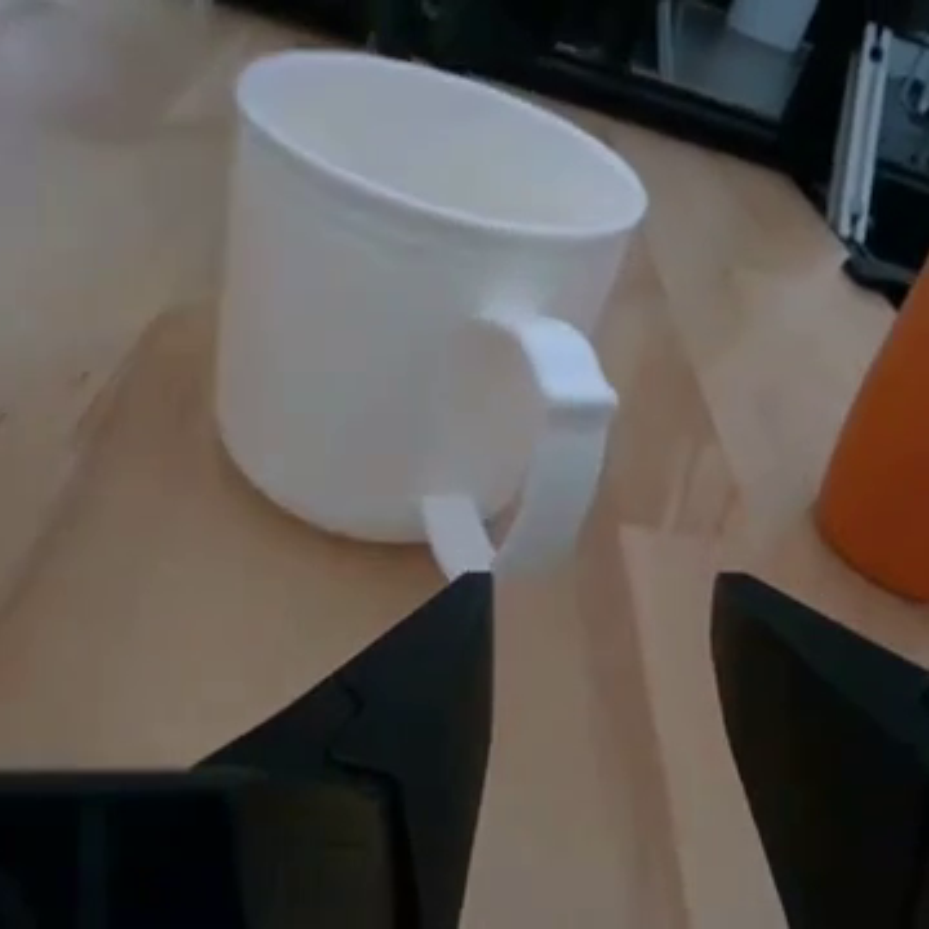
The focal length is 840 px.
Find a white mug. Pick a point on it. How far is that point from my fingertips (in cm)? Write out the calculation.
Where the fingertips would meet: at (614, 618), depth: about 11.0 cm
White mug: at (437, 215), depth: about 14.0 cm
Forward = object depth - fingertip depth = 14.0 - 11.0 = 3.0 cm
Right of the fingertips: about -2.7 cm
Down from the fingertips: about -6.2 cm
Total distance = sqrt(forward^2 + right^2 + down^2) = sqrt(3.0^2 + (-2.7)^2 + (-6.2)^2) = 7.4 cm
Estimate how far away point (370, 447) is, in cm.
17.6
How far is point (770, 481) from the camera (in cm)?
28.6
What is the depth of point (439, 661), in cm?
7.7
